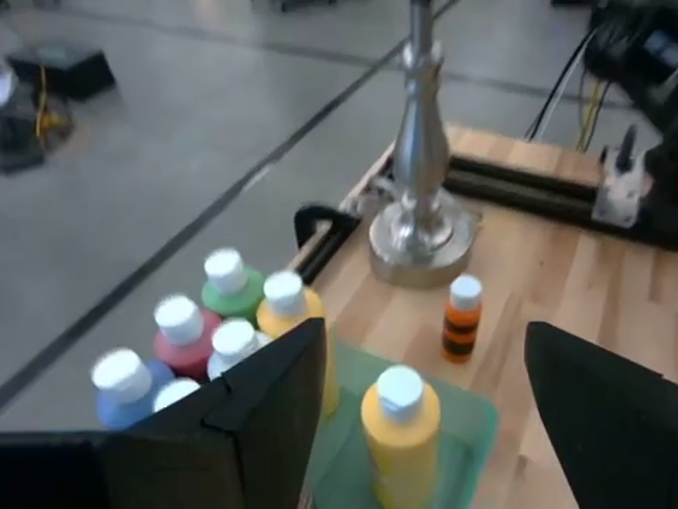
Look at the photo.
(1) To tow the white cap at (178, 317) farther from the yellow bottle at (401, 405), which way should the robot drag it, right or left?
Solution: Left.
(2) Which direction, right or left, would the white cap at (178, 317) travel in this view if relocated to the gripper's other side?
Solution: Right.
(3) If something were placed exactly halfway between the yellow bottle at (401, 405) and the blue bottle at (129, 379), would it appear to the left of the yellow bottle at (401, 405)?
Solution: Yes.
(4) After applying np.flipud to the image, which would appear higher, the yellow bottle at (401, 405) or the white cap at (178, 317)?
Solution: The yellow bottle.
